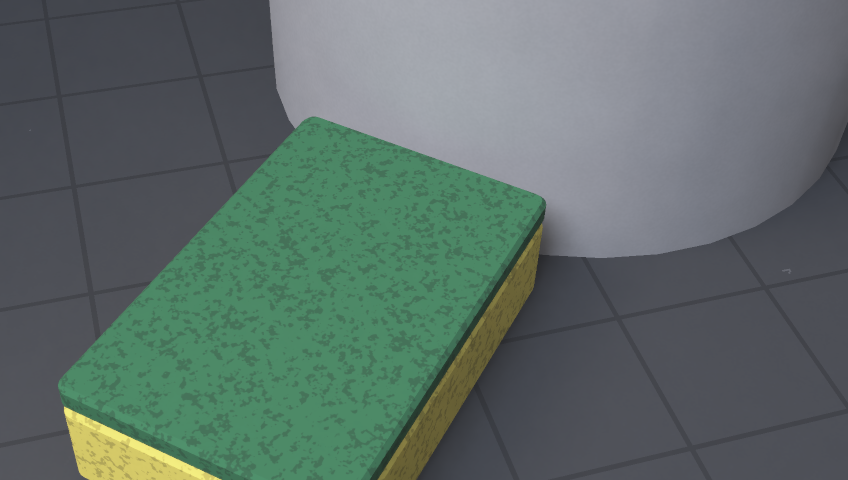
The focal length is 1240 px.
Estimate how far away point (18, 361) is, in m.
0.271
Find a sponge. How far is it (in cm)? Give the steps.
Pixel: (311, 321)
Edge pixels: (177, 254), (450, 421)
Span in pixels = sqrt((450 - 177)**2 + (421 - 254)**2) = 320 px
Actual span ~ 6.6 cm
Depth = focal length * actual span / span in pixels = 1240 * 6.6 / 320 = 25.6 cm
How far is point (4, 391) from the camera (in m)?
0.265
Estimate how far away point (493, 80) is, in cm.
27.0
